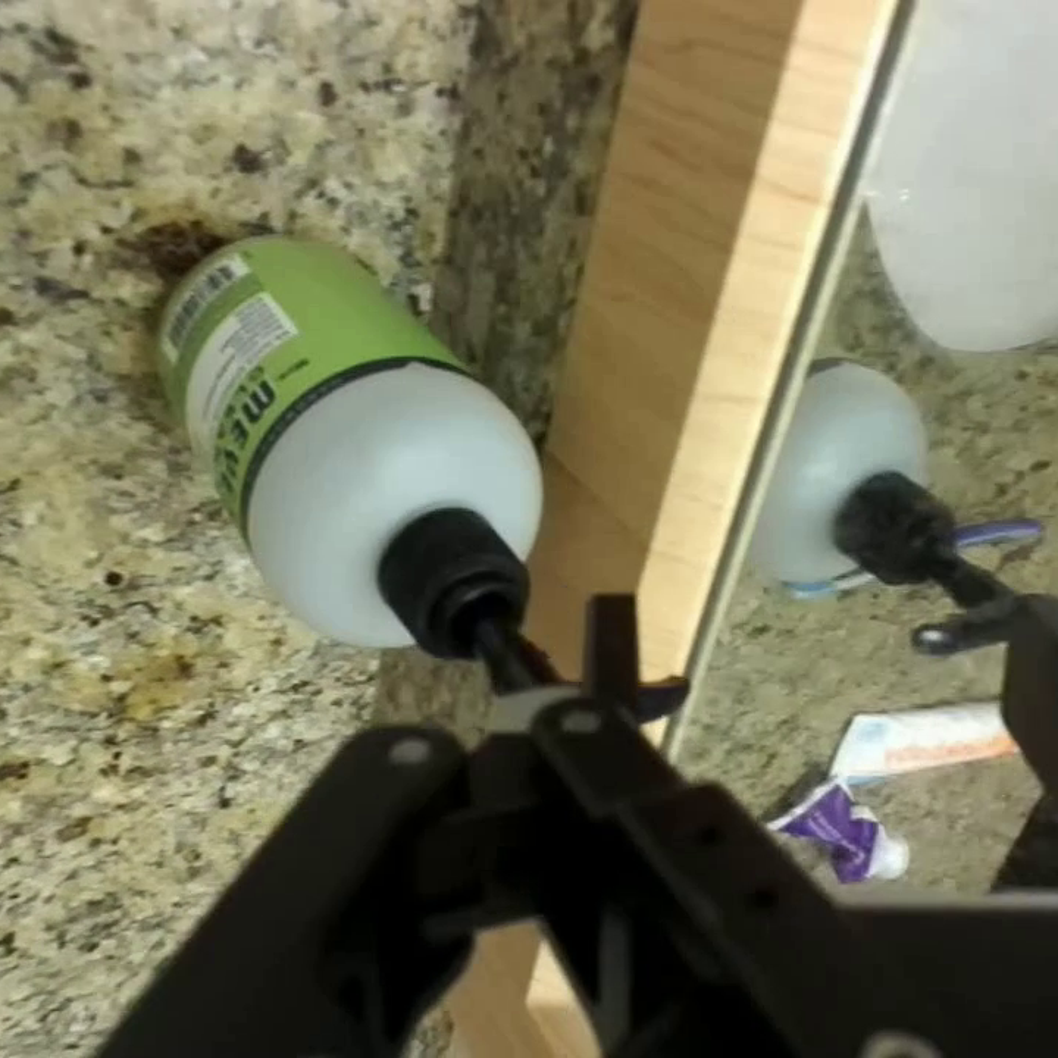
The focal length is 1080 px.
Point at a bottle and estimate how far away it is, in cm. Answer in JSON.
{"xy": [360, 445], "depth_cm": 21.4}
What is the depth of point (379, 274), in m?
0.326
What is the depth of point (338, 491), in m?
0.214
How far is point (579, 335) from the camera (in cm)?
27.1
